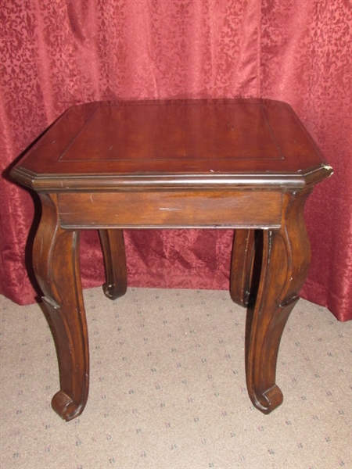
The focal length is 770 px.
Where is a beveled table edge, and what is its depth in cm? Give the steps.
Pixel: (165, 180)
Opposite edges: (12, 178), (332, 171)
Apparent size = √((332 − 12)² + (178 − 171)²) = 320 px
True size ≈ 60.5 cm
Distance = focal length × true size / apparent size = 770 × 60.5 / 320 = 145.6 cm
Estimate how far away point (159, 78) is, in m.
1.963
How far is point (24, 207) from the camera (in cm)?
210.9
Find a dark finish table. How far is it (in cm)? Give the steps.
Pixel: (175, 193)
Opposite edges: (39, 228), (330, 172)
Apparent size = √((330 − 39)² + (228 − 172)²) = 296 px
True size ≈ 60.4 cm
Distance = focal length × true size / apparent size = 770 × 60.4 / 296 = 157.1 cm
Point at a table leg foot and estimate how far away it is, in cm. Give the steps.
Pixel: (62, 307)
Opposite edges: (48, 196), (77, 415)
Apparent size = √((77 − 48)² + (415 − 196)²) = 221 px
True size ≈ 47.6 cm
Distance = focal length × true size / apparent size = 770 × 47.6 / 221 = 165.8 cm
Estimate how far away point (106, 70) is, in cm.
196.8
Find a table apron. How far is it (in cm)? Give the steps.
Pixel: (170, 209)
Opposite edges: (59, 209), (281, 206)
Apparent size = √((281 − 59)² + (209 − 206)²) = 222 px
True size ≈ 43.7 cm
Distance = focal length × true size / apparent size = 770 × 43.7 / 222 = 151.6 cm
